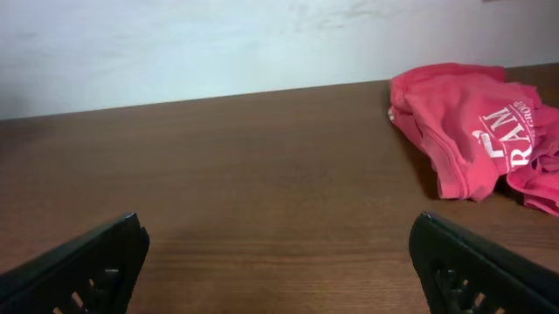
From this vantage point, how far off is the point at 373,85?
57.0 centimeters

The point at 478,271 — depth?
6.3 centimeters

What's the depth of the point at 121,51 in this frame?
57.8 centimeters

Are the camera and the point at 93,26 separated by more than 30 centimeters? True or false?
true

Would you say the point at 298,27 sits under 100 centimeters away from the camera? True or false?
true

